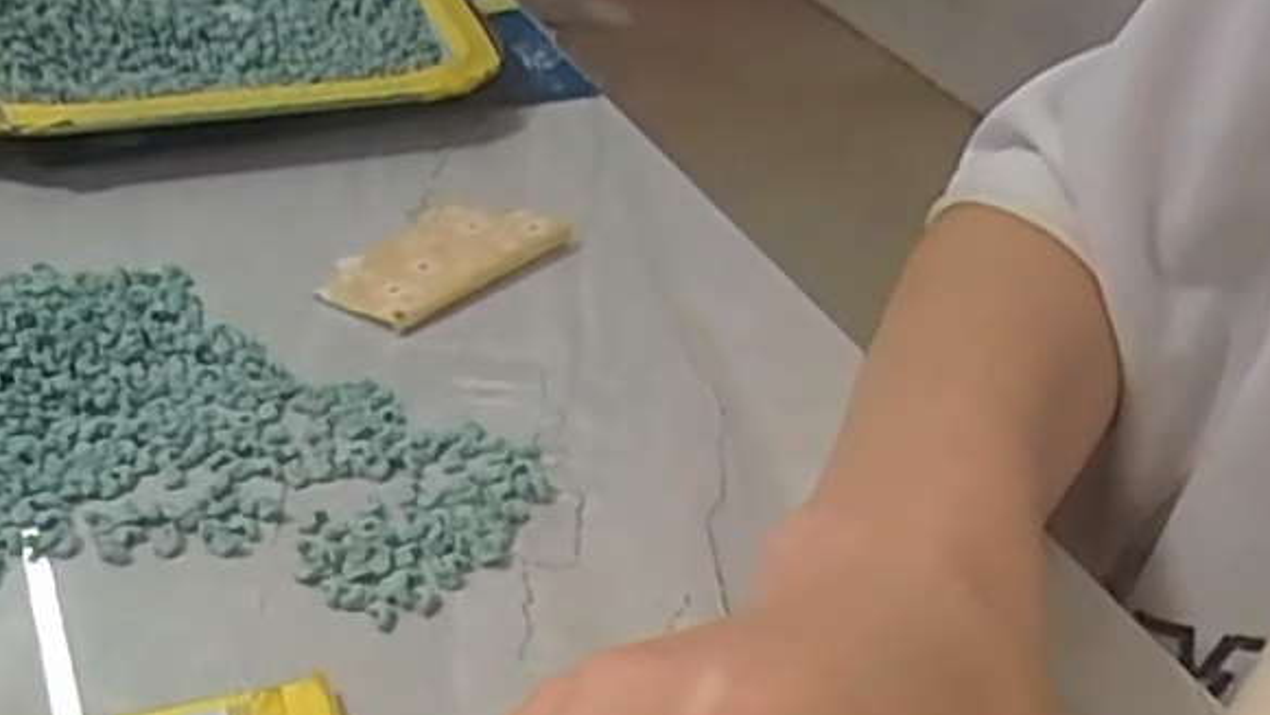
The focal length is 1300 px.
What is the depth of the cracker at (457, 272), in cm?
39.1
